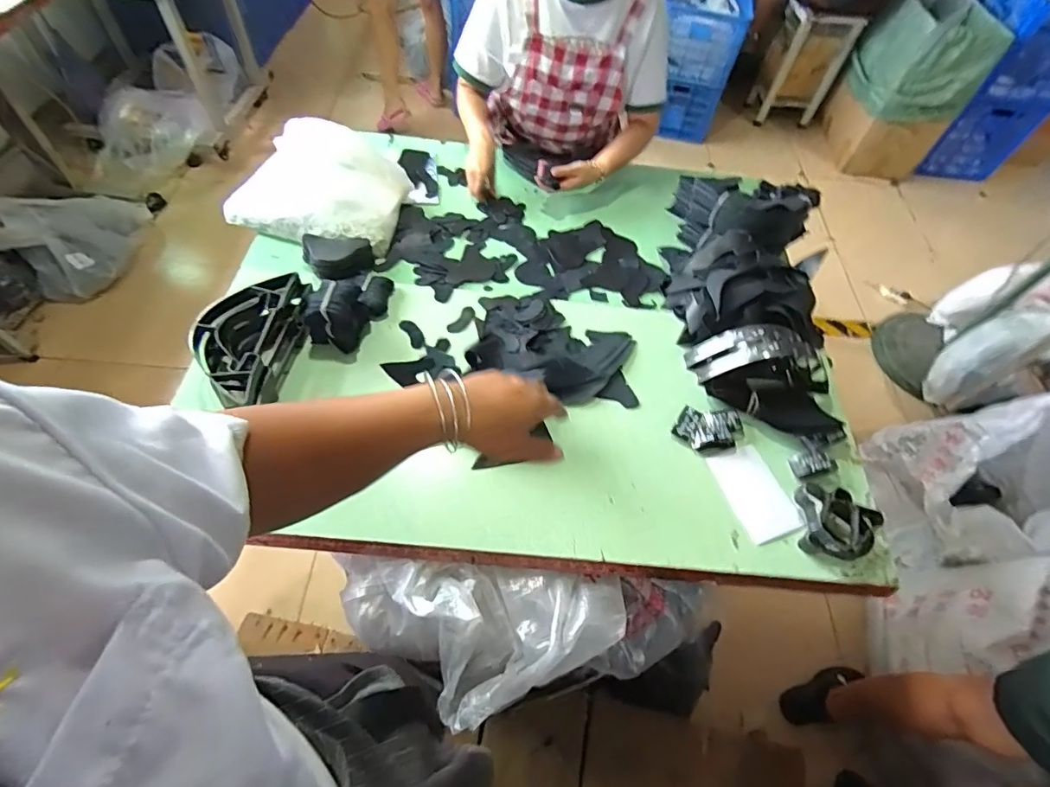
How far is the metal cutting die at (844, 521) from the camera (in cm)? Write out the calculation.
Edge pixels: (802, 518), (883, 518)
Actual span ~ 12.9 cm
Span in pixels = 883 - 802 = 81 px
Focal length ~ 510 px
Depth = focal length * actual span / span in pixels = 510 * 12.9 / 81 = 81.2 cm
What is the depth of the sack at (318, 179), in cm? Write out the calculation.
Edge pixels: (229, 196), (390, 245)
Actual span ~ 36.7 cm
Span in pixels = sqrt((390 - 229)**2 + (245 - 196)**2) = 168 px
Depth = focal length * actual span / span in pixels = 510 * 36.7 / 168 = 111.4 cm
